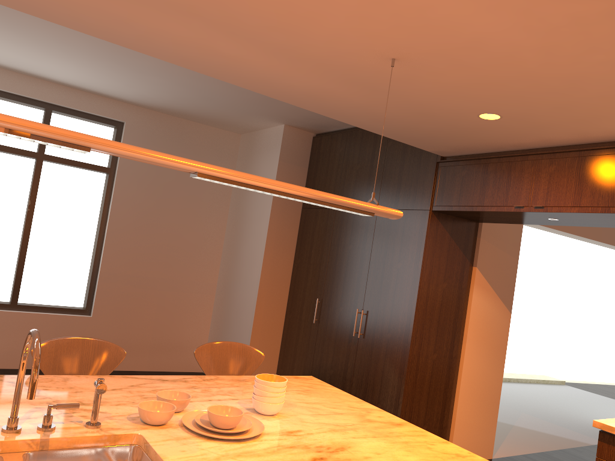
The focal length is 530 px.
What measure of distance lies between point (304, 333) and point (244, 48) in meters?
3.53

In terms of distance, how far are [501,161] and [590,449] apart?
380 centimetres

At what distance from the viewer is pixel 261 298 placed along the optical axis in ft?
19.0

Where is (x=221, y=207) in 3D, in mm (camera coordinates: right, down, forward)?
(-1063, -280, 6616)

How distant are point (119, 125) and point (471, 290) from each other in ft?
13.7

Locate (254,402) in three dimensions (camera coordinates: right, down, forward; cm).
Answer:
(-22, 71, 221)

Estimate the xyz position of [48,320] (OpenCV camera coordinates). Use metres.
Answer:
(-2.74, 0.95, 5.65)

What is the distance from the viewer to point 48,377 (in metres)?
2.28

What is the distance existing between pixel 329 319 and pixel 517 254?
1904 mm

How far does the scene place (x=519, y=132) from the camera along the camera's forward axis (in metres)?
3.42

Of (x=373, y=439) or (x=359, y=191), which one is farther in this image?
(x=359, y=191)

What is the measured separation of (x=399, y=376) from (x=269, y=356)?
6.20 ft

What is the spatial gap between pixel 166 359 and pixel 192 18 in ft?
15.6

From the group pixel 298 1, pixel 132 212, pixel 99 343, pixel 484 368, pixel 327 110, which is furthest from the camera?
pixel 132 212

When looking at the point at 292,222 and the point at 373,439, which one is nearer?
the point at 373,439

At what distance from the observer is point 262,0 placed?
84.8 inches

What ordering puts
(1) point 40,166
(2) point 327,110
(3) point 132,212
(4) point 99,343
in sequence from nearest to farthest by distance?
(4) point 99,343 < (2) point 327,110 < (1) point 40,166 < (3) point 132,212

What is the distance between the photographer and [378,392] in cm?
457

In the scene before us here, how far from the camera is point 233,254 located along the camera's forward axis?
20.9 ft

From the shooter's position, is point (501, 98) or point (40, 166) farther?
point (40, 166)

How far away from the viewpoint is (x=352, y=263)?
5128mm

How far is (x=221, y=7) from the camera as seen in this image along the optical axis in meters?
2.28

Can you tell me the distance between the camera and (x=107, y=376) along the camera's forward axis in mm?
2442
